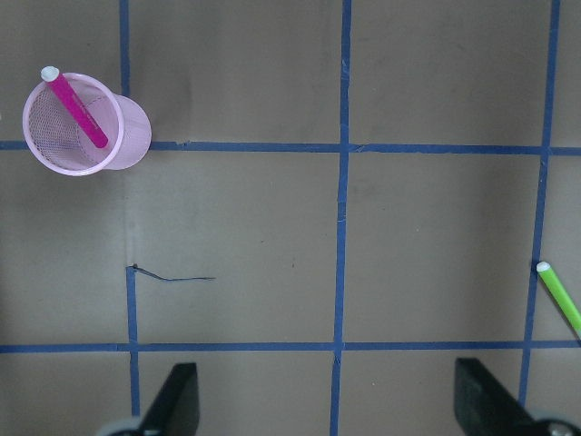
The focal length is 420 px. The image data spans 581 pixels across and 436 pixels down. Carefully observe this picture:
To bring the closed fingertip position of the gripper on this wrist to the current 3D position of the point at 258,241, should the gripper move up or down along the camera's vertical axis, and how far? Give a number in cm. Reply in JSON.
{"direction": "up", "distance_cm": 3.0}

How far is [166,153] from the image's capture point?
478mm

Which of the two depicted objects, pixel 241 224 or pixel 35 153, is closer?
pixel 35 153

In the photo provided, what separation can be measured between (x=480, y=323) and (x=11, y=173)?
580 mm

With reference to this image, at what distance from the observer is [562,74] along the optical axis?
48.5 cm

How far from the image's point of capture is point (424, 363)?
52.4 centimetres

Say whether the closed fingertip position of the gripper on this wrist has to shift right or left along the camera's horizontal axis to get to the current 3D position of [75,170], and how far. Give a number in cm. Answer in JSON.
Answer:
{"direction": "left", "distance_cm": 21.0}

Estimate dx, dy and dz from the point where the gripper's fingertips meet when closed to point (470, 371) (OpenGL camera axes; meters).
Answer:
(0.044, 0.009, 0.027)

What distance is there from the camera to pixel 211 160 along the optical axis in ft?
1.579

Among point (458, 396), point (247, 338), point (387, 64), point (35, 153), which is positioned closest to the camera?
point (458, 396)

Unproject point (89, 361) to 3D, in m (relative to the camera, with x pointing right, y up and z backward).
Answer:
(-0.244, -0.173, -0.506)

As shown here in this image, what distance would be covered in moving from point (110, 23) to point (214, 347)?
1.268 ft

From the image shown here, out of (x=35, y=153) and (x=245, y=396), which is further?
(x=245, y=396)

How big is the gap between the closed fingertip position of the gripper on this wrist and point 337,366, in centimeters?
38.4

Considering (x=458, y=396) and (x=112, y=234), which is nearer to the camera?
(x=458, y=396)

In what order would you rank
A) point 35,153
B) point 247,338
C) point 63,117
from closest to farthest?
point 35,153, point 63,117, point 247,338

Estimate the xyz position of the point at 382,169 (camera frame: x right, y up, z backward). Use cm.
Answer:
(10.5, 5.6, -49.1)

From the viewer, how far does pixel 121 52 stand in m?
0.462

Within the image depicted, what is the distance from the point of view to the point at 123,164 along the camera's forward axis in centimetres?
44.1

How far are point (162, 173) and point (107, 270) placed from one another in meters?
0.131

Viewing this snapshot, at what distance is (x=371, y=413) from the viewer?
53.0cm

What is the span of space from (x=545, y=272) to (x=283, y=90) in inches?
14.77

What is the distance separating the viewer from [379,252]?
504mm

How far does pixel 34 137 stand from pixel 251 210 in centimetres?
22.6

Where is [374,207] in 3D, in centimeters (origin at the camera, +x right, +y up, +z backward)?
(9.6, 1.2, -49.6)

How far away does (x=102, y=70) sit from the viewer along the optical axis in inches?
18.26

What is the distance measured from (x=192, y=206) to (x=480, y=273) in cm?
35.5
